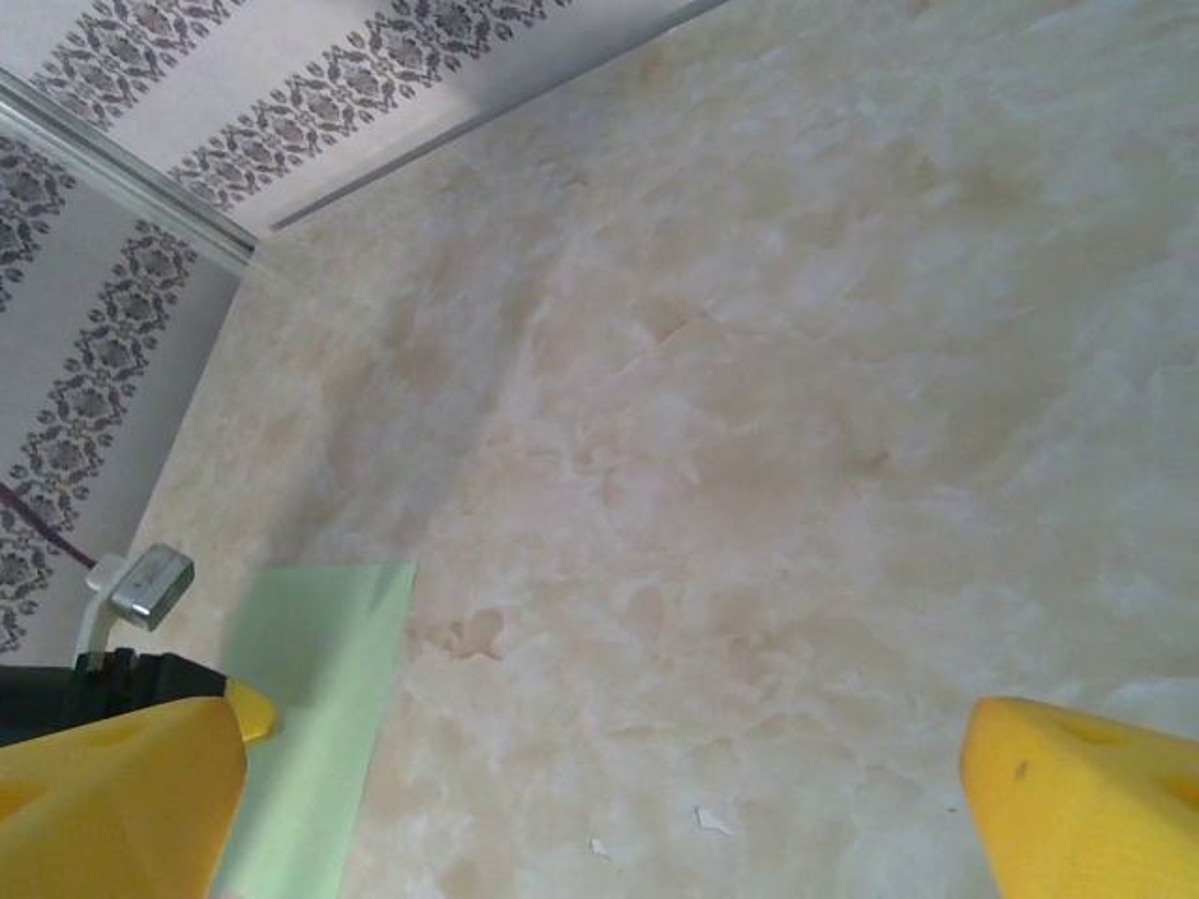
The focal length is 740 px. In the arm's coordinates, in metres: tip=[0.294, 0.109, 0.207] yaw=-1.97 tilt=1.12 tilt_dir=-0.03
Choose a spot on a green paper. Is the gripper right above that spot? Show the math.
Green paper: at (313, 637)
Spot straight below the gripper: (973, 830)
Gap right in the image ≈ -0.371 m
Gap up in the image ≈ 0.130 m
Image right, in the arm's axes = (cos(yaw), sin(yaw)) = (cos(-1.97), sin(-1.97)) = (-0.389, -0.921)
Image up, in the arm's axes = (-sin(yaw), cos(yaw)) = (0.921, -0.389)
Move = gap right · image right + gap up · image up = -0.371 · (-0.389, -0.921) + 0.130 · (0.921, -0.389) = (0.264, 0.291) m
Target = tip + move = (0.294, 0.109) + (0.264, 0.291) = (0.558, 0.400) m
Length of the move = √(0.264² + 0.291²) = 0.393 m
Lined up (within 0.02 m)? 0.393 ≥ 0.02, so no
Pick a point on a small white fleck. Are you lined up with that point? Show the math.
Small white fleck: at (705, 819)
Spot straight below the gripper: (973, 830)
Gap right in the image ≈ -0.095 m
Gap up in the image ≈ 0.009 m
Image right, in the arm's axes = (cos(yaw), sin(yaw)) = (cos(-1.97), sin(-1.97)) = (-0.389, -0.921)
Image up, in the arm's axes = (-sin(yaw), cos(yaw)) = (0.921, -0.389)
Move = gap right · image right + gap up · image up = -0.095 · (-0.389, -0.921) + 0.009 · (0.921, -0.389) = (0.045, 0.084) m
Target = tip + move = (0.294, 0.109) + (0.045, 0.084) = (0.339, 0.193) m
Length of the move = √(0.045² + 0.084²) = 0.095 m
Lined up (within 0.02 m)? 0.095 ≥ 0.02, so no
